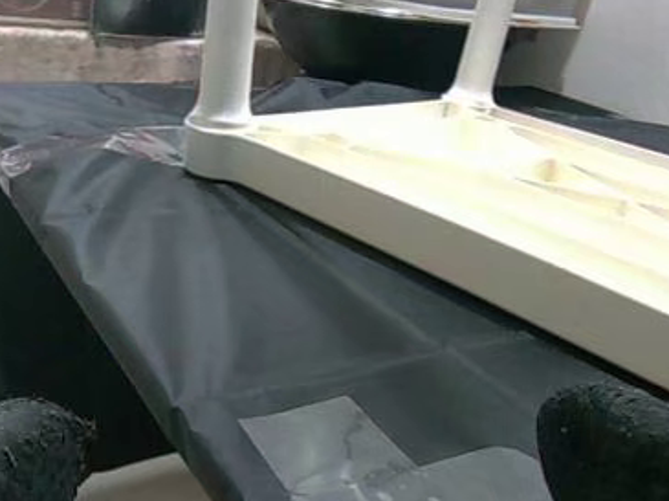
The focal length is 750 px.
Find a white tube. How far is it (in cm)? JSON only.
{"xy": [239, 2], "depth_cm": 51.9}
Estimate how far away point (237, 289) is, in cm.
41.7
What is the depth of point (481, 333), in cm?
40.5
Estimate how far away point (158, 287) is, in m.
0.408
